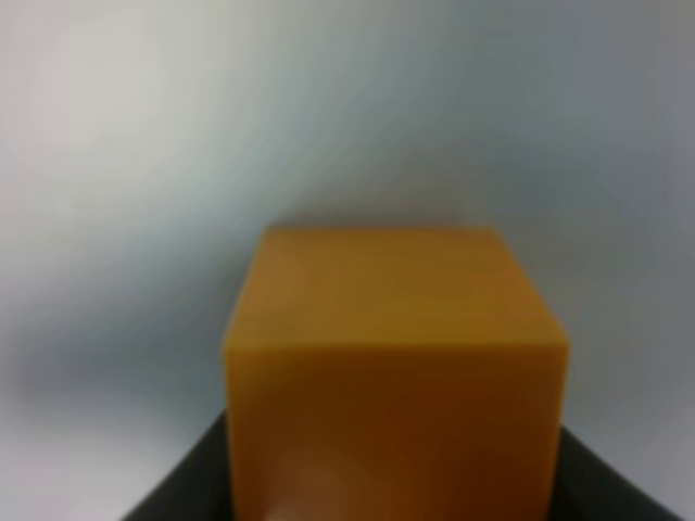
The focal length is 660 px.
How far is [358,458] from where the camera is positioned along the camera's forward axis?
0.088 metres

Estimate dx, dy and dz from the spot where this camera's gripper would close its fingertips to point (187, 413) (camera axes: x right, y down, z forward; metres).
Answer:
(-0.033, -0.002, 0.004)

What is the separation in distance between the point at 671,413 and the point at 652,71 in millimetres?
69

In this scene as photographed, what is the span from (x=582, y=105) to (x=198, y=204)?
0.065 m

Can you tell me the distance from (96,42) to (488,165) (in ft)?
0.211

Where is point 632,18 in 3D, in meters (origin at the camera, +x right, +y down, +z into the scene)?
(0.044, -0.038, 0.103)

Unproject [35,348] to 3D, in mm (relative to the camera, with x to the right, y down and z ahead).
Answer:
(-54, 15, 114)

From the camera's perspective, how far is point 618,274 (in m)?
0.121

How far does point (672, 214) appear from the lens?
4.59 inches

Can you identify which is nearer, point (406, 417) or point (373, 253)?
point (406, 417)

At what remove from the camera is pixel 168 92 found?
103 mm

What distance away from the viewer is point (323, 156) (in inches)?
4.21

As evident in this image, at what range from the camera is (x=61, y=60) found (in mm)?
100

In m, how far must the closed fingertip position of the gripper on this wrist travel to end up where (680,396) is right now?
0.064

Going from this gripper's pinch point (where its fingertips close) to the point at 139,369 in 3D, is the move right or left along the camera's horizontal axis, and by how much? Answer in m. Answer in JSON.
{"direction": "left", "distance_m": 0.040}

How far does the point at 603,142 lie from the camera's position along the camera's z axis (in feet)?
0.367

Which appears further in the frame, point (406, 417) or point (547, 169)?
point (547, 169)

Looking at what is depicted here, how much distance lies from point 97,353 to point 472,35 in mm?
82

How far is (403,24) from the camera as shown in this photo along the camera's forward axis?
0.100 meters

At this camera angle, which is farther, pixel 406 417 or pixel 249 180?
pixel 249 180

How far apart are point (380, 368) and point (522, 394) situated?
0.018 meters

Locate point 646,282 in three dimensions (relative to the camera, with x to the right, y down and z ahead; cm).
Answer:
(5.4, 0.4, 12.2)

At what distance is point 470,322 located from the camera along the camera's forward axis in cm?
8.6
